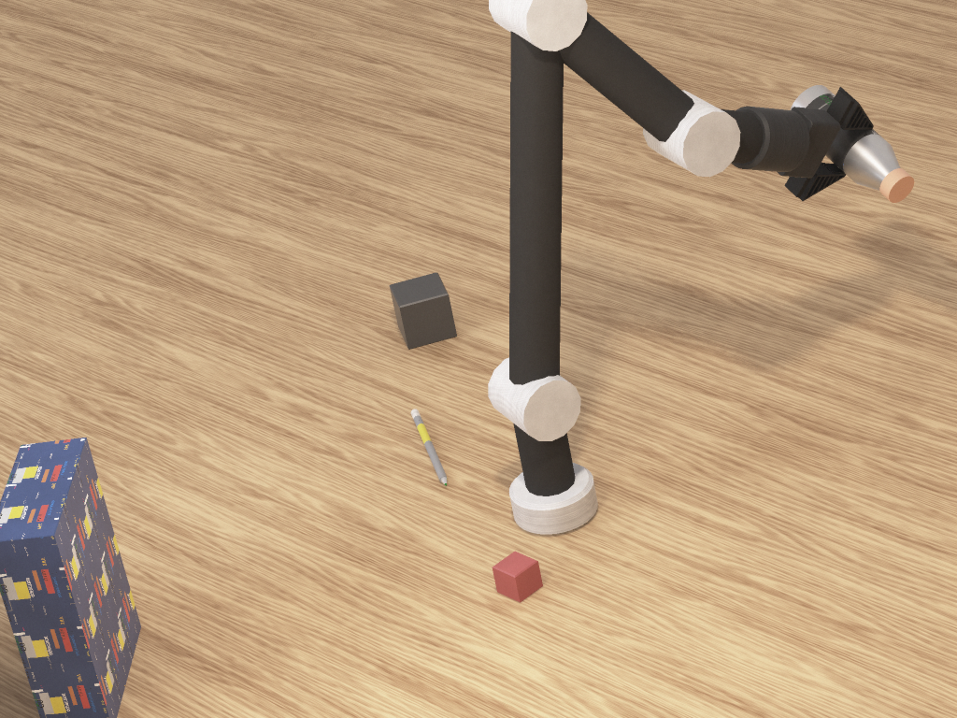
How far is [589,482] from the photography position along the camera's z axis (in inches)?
102.50

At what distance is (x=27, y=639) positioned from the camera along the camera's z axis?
7.910ft

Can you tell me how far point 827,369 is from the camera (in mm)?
2765

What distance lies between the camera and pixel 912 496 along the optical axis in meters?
2.553

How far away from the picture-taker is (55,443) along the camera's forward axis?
2482 mm

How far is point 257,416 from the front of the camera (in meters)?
2.879

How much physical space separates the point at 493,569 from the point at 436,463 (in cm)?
23.0

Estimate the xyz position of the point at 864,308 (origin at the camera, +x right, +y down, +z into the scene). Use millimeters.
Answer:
(392, -51, 2853)

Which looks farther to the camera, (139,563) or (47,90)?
(47,90)

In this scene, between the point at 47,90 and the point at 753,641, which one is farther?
the point at 47,90

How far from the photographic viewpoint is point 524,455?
2.581 meters

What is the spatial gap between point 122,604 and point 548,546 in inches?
15.39

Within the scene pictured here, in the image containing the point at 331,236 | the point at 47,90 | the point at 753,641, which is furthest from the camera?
the point at 47,90

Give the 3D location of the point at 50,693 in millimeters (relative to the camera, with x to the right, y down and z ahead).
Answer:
(-371, 290, 2440)

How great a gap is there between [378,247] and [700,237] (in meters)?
0.369

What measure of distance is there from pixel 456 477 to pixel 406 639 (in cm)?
25.7

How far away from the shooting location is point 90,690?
2.436 m
